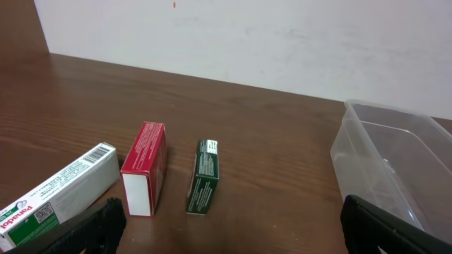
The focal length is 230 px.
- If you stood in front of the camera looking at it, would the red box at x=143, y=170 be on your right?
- yes
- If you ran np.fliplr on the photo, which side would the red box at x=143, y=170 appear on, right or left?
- right
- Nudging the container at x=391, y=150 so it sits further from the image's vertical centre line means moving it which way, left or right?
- right
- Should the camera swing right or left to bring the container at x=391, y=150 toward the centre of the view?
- right
